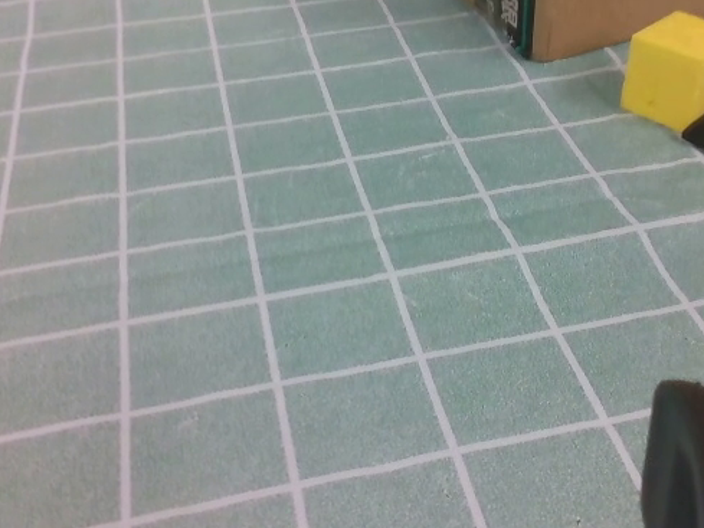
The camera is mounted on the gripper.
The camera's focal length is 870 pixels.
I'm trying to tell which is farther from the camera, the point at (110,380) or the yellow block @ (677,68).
the yellow block @ (677,68)
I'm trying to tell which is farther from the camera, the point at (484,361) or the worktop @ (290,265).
the worktop @ (290,265)
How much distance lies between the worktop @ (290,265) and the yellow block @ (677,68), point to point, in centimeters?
~19.2 cm
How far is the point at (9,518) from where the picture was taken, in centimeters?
~26.6 cm
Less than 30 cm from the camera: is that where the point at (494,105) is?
no
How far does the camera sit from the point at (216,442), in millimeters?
~279 mm
